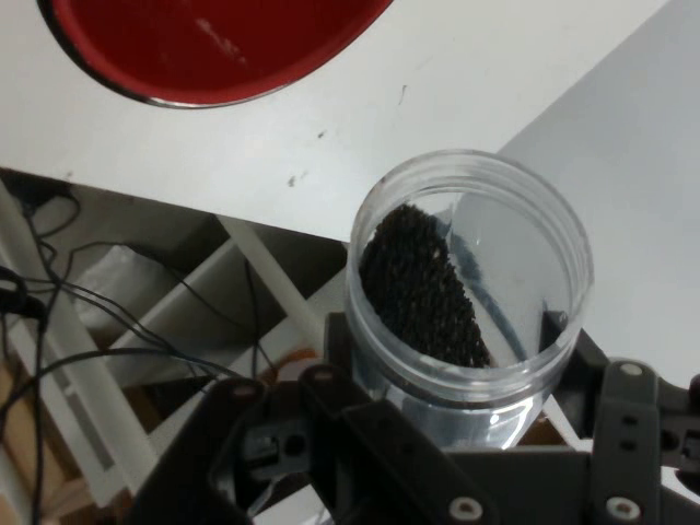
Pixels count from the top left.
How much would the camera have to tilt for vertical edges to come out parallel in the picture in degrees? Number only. 18
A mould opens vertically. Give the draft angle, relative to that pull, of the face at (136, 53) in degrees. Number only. 20
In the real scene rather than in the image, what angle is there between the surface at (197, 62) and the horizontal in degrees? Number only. 72
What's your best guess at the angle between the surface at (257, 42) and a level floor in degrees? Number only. 73
